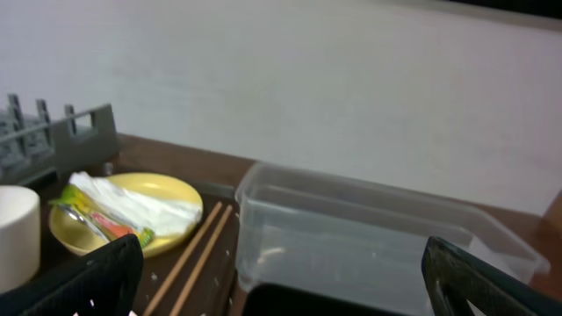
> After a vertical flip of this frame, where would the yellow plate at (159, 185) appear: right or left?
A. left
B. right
A
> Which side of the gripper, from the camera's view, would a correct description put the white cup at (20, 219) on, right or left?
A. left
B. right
A
